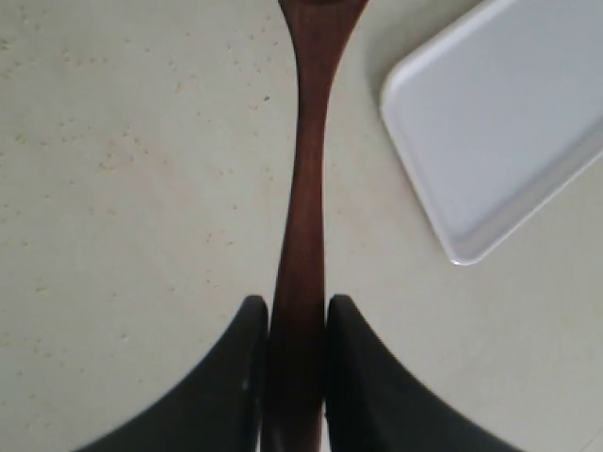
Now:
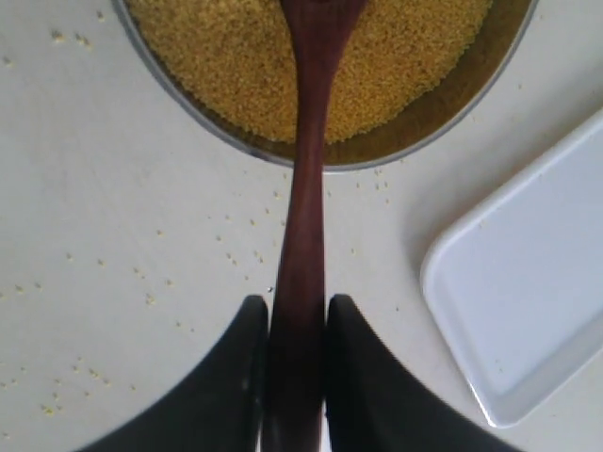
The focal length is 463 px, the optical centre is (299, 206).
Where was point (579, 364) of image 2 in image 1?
[525, 216]
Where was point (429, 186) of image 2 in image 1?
[382, 30]
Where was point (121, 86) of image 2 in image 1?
out of view
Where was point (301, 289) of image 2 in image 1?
moved
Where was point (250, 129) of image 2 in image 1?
out of view
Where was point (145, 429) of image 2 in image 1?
on the gripper
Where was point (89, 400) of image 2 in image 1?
[134, 161]
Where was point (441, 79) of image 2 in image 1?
out of view
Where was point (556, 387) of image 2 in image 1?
[506, 234]
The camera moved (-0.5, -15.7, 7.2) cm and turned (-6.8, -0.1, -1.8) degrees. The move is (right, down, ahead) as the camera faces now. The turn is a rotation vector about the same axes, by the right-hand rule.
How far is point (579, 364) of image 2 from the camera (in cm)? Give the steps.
Match in image 1: (525, 216)
Lens distortion: small
Without the rotation = (525, 216) rotated by (6.8, 0.1, 1.8) degrees = (527, 168)
Shift in y = 168 - 364 = -196 px
Pixels from centre = 168 - 206 = -38 px
Depth = (focal length * move down - pixels from centre * move ahead) / shift = (463 * (-15.7) - (-38) * 7.2) / (-196) = (-7269.1 - (-273.6)) / (-196) = -6995.5 / (-196) = 35.7 cm
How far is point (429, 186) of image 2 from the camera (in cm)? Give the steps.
Match in image 1: (382, 30)
Lens distortion: small
Without the rotation = (382, 30) rotated by (6.8, 0.1, 1.8) degrees = (394, -33)
Shift in y = -33 - 186 = -219 px
Pixels from centre = -33 - 206 = -239 px
Depth = (focal length * move down - pixels from centre * move ahead) / shift = (463 * (-15.7) - (-239) * 7.2) / (-219) = (-7269.1 - (-1720.8)) / (-219) = -5548.3 / (-219) = 25.3 cm
